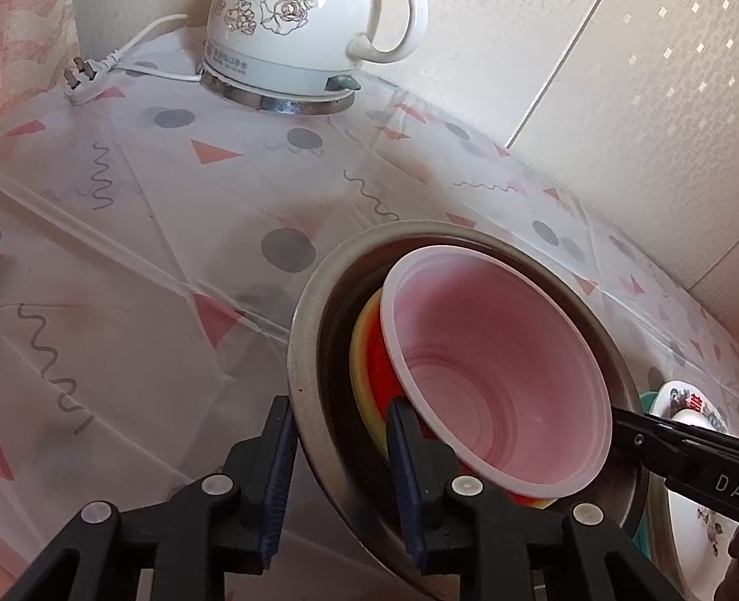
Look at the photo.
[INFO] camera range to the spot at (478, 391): 7.5 in.
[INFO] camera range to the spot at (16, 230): 6.0 in.
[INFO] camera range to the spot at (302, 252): 8.6 in.
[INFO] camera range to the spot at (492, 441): 6.9 in.
